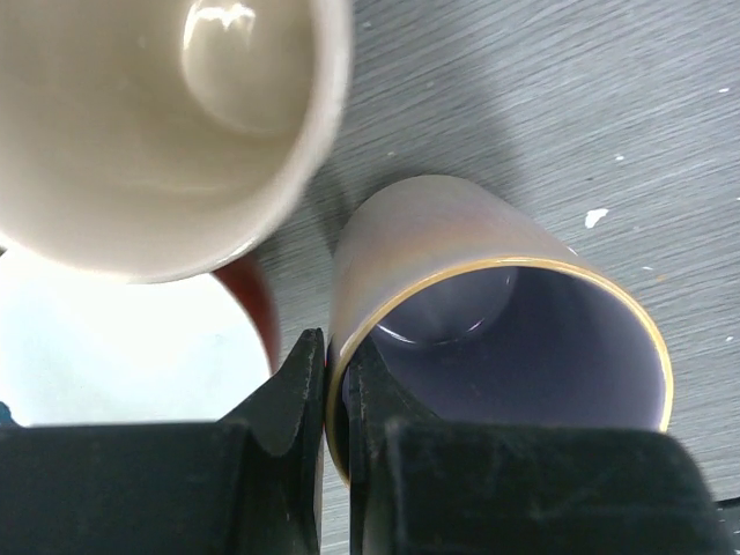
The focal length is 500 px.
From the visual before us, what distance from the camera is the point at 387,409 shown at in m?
0.086

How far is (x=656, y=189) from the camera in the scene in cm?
22.7

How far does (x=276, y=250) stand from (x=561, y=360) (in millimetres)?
138

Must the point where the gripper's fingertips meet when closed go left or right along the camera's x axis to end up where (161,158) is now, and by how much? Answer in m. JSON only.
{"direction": "left", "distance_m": 0.056}

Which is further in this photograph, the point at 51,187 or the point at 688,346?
the point at 688,346

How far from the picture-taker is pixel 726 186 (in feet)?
0.741

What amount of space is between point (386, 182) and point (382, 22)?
0.066 m

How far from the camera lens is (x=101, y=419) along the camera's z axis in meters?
0.207

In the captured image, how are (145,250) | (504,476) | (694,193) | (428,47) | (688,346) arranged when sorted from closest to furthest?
(504,476) → (145,250) → (428,47) → (694,193) → (688,346)

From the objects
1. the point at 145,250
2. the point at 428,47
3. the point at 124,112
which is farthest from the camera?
the point at 428,47

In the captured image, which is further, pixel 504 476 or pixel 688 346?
pixel 688 346

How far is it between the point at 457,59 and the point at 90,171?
15.1cm

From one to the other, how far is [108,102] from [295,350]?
0.096 metres

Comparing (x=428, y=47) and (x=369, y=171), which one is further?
(x=369, y=171)

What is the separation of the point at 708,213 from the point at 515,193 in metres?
0.087

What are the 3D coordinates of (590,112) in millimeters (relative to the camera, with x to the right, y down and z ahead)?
(93, -70, 216)

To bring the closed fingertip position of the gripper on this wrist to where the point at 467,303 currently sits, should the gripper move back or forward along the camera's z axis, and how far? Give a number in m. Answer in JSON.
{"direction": "forward", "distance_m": 0.079}

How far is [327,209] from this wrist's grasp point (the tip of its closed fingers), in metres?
0.101

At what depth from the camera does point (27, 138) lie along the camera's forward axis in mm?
112

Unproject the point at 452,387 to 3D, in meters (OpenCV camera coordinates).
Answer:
(0.032, 0.043, 0.198)

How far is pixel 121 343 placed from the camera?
23.1cm

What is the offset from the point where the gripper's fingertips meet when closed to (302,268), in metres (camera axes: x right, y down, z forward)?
(-0.023, -0.023, 0.100)

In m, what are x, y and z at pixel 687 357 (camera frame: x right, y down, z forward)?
(0.161, 0.041, 0.260)

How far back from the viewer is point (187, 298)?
0.245m

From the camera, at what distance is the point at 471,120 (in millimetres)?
218

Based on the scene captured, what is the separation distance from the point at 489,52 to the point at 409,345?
130mm

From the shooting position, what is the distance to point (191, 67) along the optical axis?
0.206 m
